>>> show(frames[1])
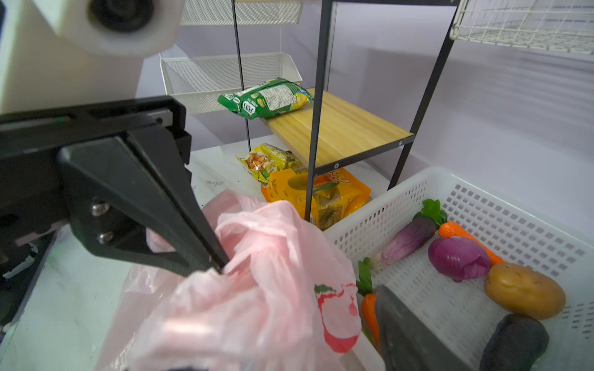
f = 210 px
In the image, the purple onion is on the right.
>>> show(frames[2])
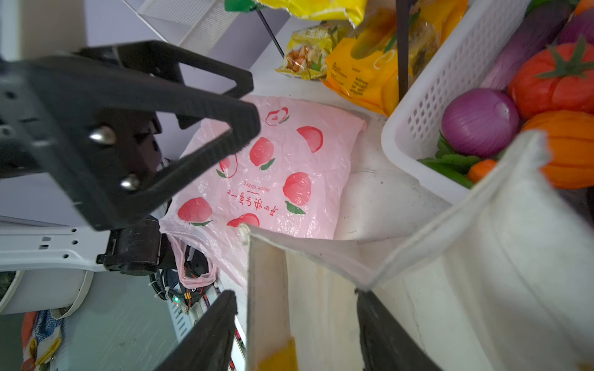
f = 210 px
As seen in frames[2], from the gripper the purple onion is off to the right.
